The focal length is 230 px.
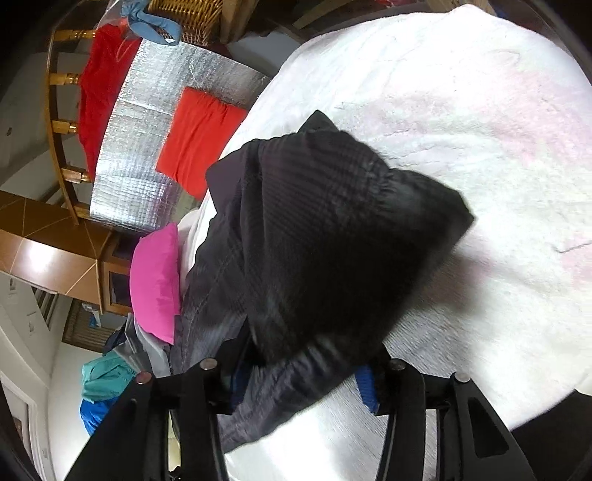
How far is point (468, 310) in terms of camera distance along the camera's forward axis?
83mm

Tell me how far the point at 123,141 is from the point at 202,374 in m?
1.111

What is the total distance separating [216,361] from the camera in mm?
77

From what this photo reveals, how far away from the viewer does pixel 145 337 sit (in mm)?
709

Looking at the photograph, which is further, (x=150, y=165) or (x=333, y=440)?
(x=150, y=165)

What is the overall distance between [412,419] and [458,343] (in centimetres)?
5.5

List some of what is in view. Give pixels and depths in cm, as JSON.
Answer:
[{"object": "hem", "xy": [296, 370], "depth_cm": 9.5}]

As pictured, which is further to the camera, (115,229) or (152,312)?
(115,229)

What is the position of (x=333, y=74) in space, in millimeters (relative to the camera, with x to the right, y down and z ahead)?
(44, -246, 226)

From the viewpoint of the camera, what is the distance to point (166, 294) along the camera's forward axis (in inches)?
22.98

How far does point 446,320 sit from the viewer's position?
91mm

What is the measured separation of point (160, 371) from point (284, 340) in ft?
2.977

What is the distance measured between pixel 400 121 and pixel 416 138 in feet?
0.081

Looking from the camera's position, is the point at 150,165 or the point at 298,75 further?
the point at 150,165

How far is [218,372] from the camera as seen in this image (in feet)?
0.237

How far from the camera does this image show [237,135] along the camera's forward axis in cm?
56.7

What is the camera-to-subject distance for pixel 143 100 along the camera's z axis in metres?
0.591

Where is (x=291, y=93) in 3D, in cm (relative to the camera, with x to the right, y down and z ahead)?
(-1.7, -29.8, 32.5)
